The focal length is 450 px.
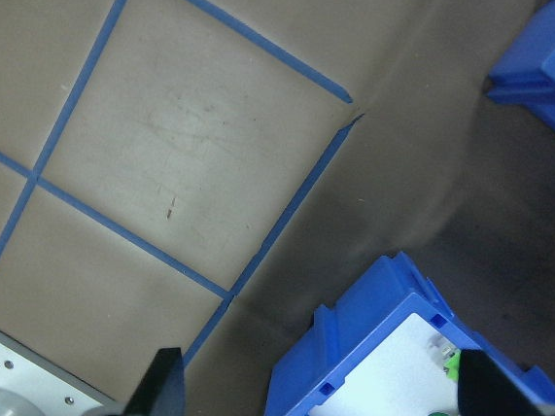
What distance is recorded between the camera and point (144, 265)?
0.485 meters

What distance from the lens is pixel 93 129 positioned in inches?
17.94

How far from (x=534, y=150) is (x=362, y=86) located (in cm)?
17.4

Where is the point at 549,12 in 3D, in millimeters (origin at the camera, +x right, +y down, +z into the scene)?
(223, -160, 370)

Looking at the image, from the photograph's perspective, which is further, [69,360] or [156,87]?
[69,360]

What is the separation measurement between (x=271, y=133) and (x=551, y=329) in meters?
0.352

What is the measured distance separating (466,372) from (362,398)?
1.189ft

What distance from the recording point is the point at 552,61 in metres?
0.282

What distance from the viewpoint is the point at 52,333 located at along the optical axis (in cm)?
51.3

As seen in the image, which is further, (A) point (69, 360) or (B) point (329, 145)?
(A) point (69, 360)

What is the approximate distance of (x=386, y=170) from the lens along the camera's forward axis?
1.452 feet

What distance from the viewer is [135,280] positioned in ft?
1.607

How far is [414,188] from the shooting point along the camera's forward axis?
17.49 inches

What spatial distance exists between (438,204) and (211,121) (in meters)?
0.240

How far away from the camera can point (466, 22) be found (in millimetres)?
408

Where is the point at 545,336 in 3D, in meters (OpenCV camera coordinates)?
(0.279, 0.134, 0.467)

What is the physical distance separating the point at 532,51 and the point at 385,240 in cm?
20.9

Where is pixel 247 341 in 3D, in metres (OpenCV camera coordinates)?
(-0.033, 0.148, 0.496)

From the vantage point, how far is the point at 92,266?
1.608 ft

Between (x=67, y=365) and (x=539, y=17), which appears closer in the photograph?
(x=539, y=17)

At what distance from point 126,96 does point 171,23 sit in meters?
0.083
